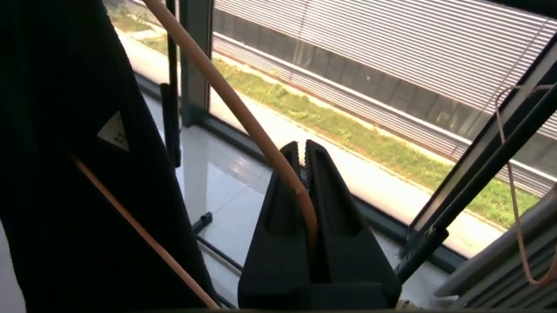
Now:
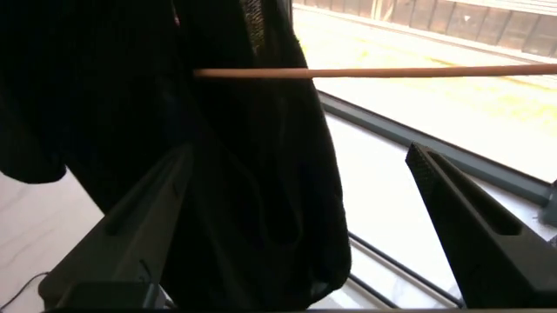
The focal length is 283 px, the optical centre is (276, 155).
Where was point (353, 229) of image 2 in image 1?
hidden
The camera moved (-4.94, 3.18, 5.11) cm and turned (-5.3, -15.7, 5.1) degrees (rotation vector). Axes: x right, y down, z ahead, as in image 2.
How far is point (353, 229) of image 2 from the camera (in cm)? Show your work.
In image 1: hidden, so can't triangulate
Estimated depth ≈ 91.8 cm
